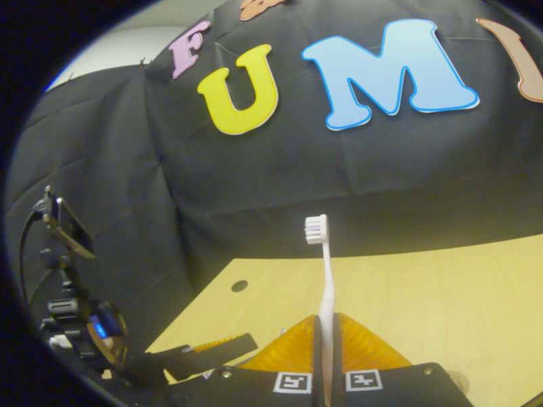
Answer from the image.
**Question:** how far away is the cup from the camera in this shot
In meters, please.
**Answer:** Not in view.

**Question:** distance camera the spot at <208, 329>
In meters, please.
**Answer:** 0.429

**Question:** dist the spot at <443, 81> to the spot at <338, 379>? In meters, please.
**Answer:** 0.550

**Question:** Please identify which of the toothbrush and the spot at <257, 315> is nearest the camera.
**Answer:** toothbrush

